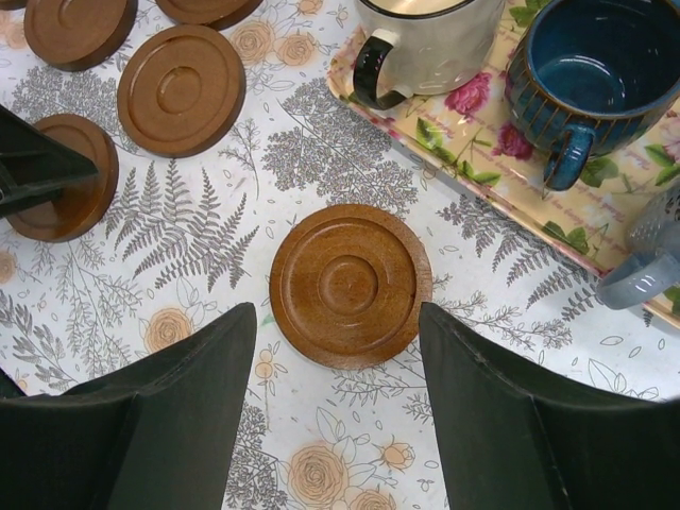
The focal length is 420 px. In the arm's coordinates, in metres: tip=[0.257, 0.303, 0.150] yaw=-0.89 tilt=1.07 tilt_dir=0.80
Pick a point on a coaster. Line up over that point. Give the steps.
Coaster: at (351, 278)
Spot straight below the gripper: (382, 323)
Error right in the picture ≈ -0.020 m
Error up in the picture ≈ 0.031 m
Picture right, in the arm's axes = (cos(yaw), sin(yaw)) = (cos(-0.89), sin(-0.89)) = (0.629, -0.777)
Picture up, in the arm's axes = (-sin(yaw), cos(yaw)) = (0.777, 0.629)
Move = error right × picture right + error up × picture up = -0.020 × (0.629, -0.777) + 0.031 × (0.777, 0.629) = (0.012, 0.035) m
Goal = tip + move = (0.257, 0.303) + (0.012, 0.035) = (0.269, 0.338) m
Length of the move = √(0.012² + 0.035²) = 0.037 m
Lined up already (within 0.02 m)? 0.037 ≥ 0.02, so no
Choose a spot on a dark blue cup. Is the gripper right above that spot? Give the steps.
Dark blue cup: at (593, 79)
Spot straight below the gripper: (382, 323)
Error right in the picture ≈ 0.136 m
Error up in the picture ≈ 0.149 m
Picture right, in the arm's axes = (cos(yaw), sin(yaw)) = (cos(-0.89), sin(-0.89)) = (0.629, -0.777)
Picture up, in the arm's axes = (-sin(yaw), cos(yaw)) = (0.777, 0.629)
Move = error right × picture right + error up × picture up = 0.136 × (0.629, -0.777) + 0.149 × (0.777, 0.629) = (0.201, -0.012) m
Goal = tip + move = (0.257, 0.303) + (0.201, -0.012) = (0.458, 0.291) m
Length of the move = √(0.201² + (-0.012)²) = 0.201 m
Lined up (within 0.02 m)? 0.201 ≥ 0.02, so no
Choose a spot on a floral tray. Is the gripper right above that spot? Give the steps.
Floral tray: at (461, 132)
Spot straight below the gripper: (382, 323)
Error right in the picture ≈ 0.056 m
Error up in the picture ≈ 0.128 m
Picture right, in the arm's axes = (cos(yaw), sin(yaw)) = (cos(-0.89), sin(-0.89)) = (0.629, -0.777)
Picture up, in the arm's axes = (-sin(yaw), cos(yaw)) = (0.777, 0.629)
Move = error right × picture right + error up × picture up = 0.056 × (0.629, -0.777) + 0.128 × (0.777, 0.629) = (0.135, 0.037) m
Goal = tip + move = (0.257, 0.303) + (0.135, 0.037) = (0.392, 0.340) m
Length of the move = √(0.135² + 0.037²) = 0.140 m
Lined up (within 0.02 m)? 0.140 ≥ 0.02, so no
